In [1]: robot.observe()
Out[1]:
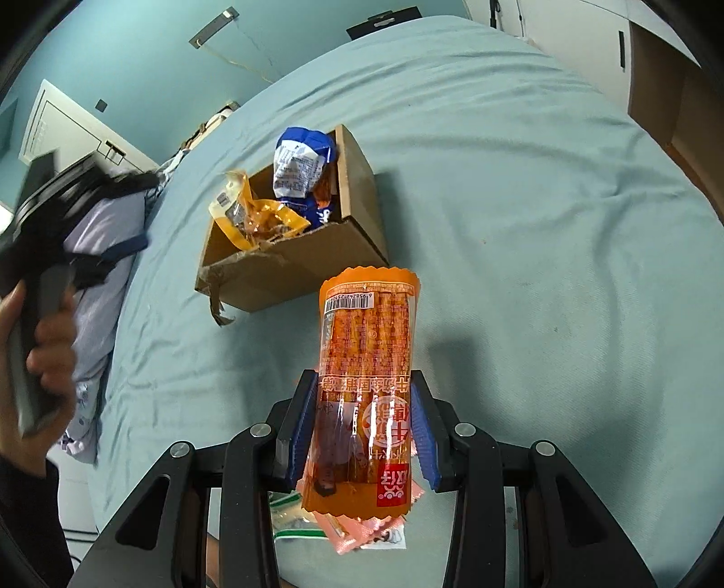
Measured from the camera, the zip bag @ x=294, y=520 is 21 centimetres away.
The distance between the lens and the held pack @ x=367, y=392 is 10 centimetres.
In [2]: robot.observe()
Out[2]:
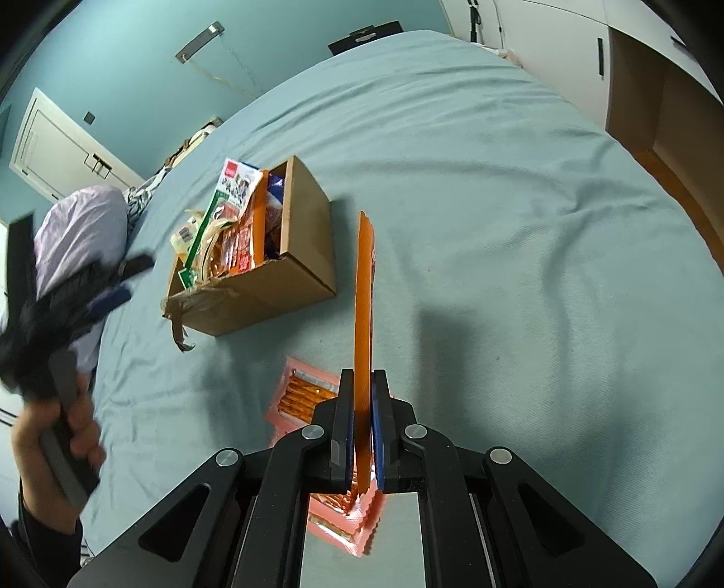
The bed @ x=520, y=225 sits 20 centimetres from the camera.
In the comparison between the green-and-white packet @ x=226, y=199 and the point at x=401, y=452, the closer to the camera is the point at x=401, y=452.
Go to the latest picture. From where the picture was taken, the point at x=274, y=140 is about 45 centimetres away.
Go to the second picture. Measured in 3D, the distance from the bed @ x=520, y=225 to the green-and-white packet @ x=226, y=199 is 27 centimetres.
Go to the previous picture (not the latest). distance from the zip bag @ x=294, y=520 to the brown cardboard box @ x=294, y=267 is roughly 24 centimetres
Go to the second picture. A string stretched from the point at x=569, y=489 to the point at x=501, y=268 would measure 17 centimetres.
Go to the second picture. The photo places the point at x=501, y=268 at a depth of 20 centimetres.
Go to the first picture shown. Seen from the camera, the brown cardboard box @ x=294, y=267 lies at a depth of 23 centimetres.
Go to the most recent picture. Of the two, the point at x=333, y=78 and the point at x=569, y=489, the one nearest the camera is the point at x=569, y=489.
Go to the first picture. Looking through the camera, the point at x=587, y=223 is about 18 centimetres away.
